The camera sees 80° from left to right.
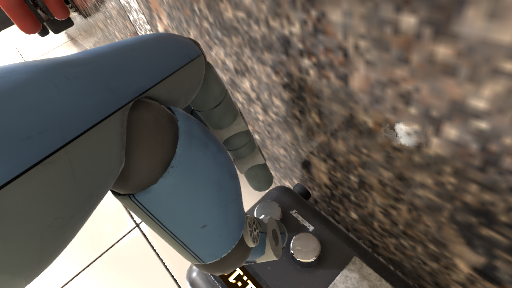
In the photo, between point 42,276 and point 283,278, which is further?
point 42,276

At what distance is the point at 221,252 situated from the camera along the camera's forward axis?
147 millimetres

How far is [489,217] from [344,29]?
0.126 meters

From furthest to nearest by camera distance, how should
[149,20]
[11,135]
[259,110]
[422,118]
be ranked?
[149,20] → [259,110] → [422,118] → [11,135]

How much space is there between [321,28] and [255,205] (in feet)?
0.658

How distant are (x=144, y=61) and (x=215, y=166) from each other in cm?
5.3

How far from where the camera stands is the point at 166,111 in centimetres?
12.1

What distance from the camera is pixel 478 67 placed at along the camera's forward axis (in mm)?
119

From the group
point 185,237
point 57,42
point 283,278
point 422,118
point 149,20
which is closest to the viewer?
point 185,237

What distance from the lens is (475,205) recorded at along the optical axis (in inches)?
6.49

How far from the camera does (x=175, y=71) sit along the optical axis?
0.146 meters

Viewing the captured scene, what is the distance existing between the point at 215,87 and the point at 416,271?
9.02 inches

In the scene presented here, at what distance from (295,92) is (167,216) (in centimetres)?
14.0

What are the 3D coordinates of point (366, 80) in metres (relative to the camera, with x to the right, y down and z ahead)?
(0.060, -0.035, 0.167)

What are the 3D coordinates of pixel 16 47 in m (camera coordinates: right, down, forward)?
(-0.912, -0.367, 1.164)

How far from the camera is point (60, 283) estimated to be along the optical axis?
0.436 meters

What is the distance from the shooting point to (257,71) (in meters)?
0.250

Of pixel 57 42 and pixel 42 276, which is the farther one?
pixel 57 42

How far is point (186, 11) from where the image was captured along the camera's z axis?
0.278m

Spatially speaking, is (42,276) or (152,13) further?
(42,276)

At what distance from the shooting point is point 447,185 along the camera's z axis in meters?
0.171

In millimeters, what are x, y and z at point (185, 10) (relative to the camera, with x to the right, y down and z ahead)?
(-64, -122, 278)
